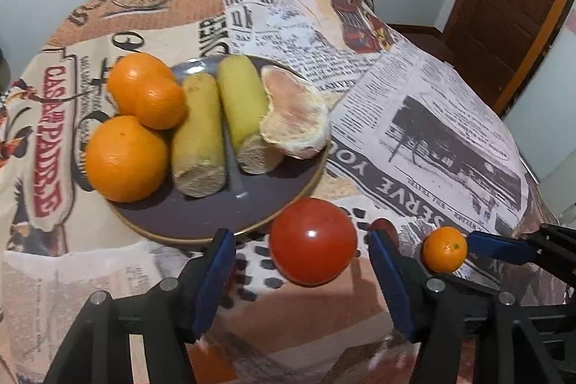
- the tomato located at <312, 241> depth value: 12.5 cm
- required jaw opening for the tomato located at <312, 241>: 4.6 cm
